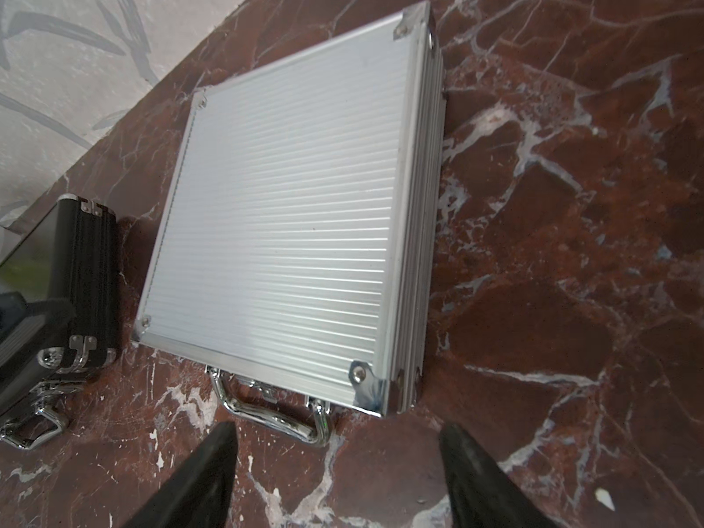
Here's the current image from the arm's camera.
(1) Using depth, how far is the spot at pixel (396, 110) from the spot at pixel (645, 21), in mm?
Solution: approx. 152 mm
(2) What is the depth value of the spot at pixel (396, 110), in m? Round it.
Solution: approx. 0.16 m
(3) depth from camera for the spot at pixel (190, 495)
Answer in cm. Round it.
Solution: approx. 6 cm
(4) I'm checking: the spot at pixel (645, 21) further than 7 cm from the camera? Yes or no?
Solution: yes
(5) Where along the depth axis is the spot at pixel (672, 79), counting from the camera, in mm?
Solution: approx. 167 mm
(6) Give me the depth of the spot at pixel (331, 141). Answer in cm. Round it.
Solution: approx. 18 cm
